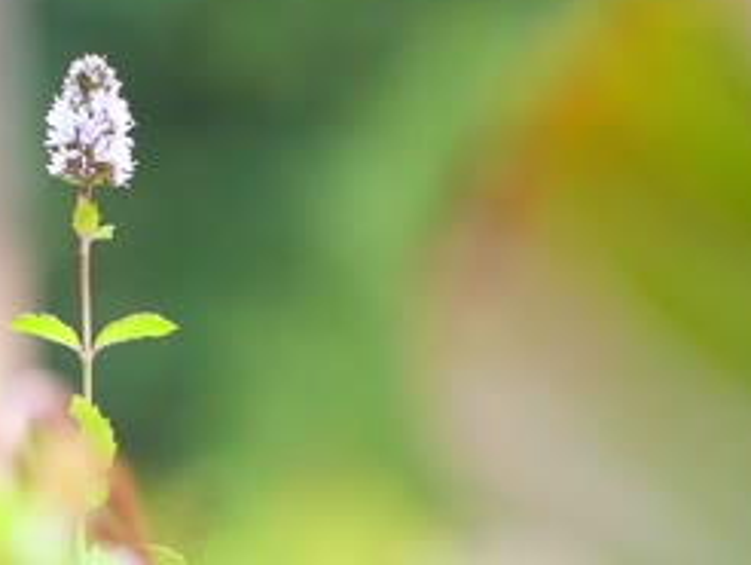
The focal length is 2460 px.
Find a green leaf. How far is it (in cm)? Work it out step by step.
Pixel: (135, 328)
Opposite edges: (99, 337), (172, 322)
Span in pixels = sqrt((172 - 99)**2 + (337 - 322)**2) = 75 px
Physical span ~ 1.9 cm
Distance = focal length * physical span / span in pixels = 2460 * 1.9 / 75 = 62.3 cm
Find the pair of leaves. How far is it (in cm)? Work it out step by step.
Pixel: (105, 337)
Opposite edges: (13, 331), (175, 328)
Span in pixels = sqrt((175 - 13)**2 + (331 - 328)**2) = 162 px
Physical span ~ 4.2 cm
Distance = focal length * physical span / span in pixels = 2460 * 4.2 / 162 = 63.8 cm
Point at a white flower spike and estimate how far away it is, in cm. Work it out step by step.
Pixel: (90, 126)
Opposite edges: (87, 56), (93, 184)
Span in pixels = sqrt((93 - 87)**2 + (184 - 56)**2) = 128 px
Physical span ~ 3.3 cm
Distance = focal length * physical span / span in pixels = 2460 * 3.3 / 128 = 63.4 cm
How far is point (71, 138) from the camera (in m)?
0.626
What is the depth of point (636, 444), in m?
0.762
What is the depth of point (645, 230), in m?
0.741
